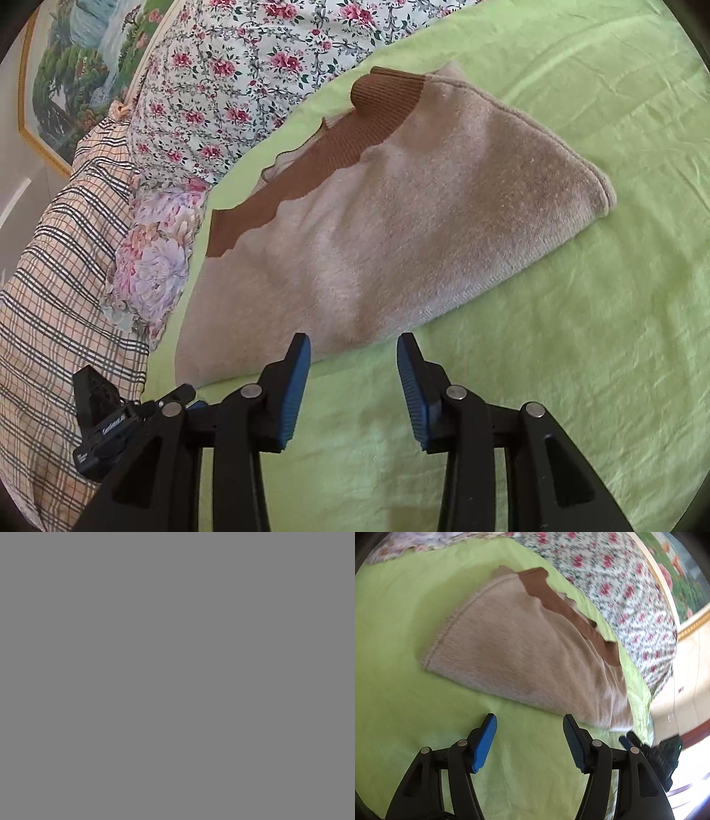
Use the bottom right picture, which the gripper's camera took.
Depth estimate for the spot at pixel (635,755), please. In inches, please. Around 2.2 in.
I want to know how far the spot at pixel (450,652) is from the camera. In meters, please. 0.123 m from the camera.
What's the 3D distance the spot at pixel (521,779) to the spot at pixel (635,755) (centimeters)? 12.6 cm or so.
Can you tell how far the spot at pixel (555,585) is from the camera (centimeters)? It's about 36.2 cm away.
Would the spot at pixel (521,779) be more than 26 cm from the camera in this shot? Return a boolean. false
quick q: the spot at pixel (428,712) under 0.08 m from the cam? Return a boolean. false
